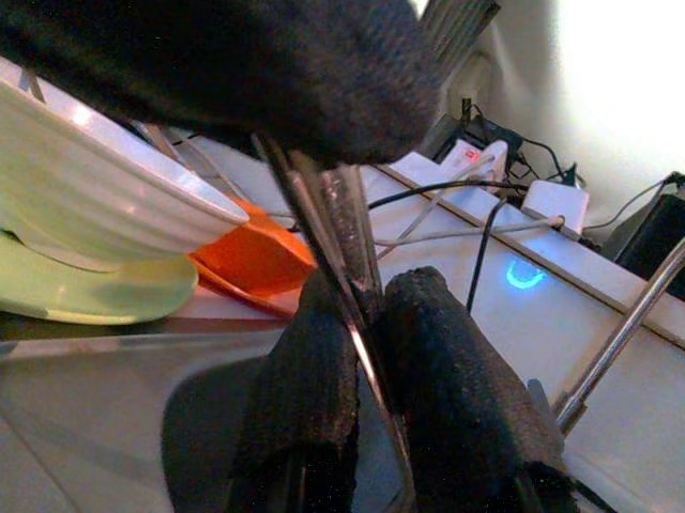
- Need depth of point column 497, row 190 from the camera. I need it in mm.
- Roughly 536 millimetres.
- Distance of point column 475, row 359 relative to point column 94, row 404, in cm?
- ~14.5 centimetres
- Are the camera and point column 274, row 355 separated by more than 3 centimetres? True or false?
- true
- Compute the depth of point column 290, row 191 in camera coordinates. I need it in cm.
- Point column 290, row 191 sits about 6.1 centimetres away.
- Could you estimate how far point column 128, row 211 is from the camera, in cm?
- Close to 19.2 centimetres.
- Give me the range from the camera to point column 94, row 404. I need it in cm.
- I'd estimate 15.3 centimetres.
